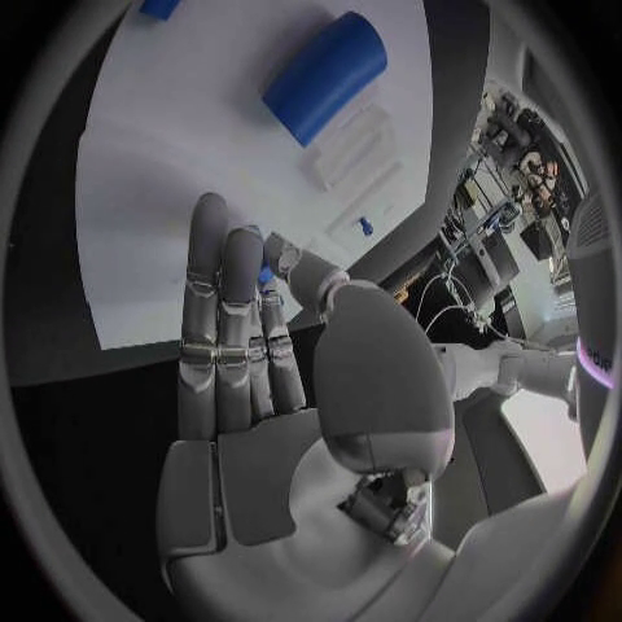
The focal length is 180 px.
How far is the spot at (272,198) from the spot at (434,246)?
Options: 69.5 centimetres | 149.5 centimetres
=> 149.5 centimetres
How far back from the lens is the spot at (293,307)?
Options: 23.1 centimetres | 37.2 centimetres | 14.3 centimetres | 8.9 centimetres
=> 37.2 centimetres
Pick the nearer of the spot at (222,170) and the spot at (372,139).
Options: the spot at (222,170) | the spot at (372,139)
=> the spot at (222,170)
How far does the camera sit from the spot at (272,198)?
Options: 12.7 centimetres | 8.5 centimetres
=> 12.7 centimetres
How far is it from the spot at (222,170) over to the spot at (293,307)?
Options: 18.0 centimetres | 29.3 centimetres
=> 29.3 centimetres
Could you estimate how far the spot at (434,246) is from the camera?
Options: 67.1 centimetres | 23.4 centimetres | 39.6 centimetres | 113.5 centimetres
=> 113.5 centimetres
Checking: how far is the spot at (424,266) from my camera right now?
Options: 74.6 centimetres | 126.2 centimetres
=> 126.2 centimetres
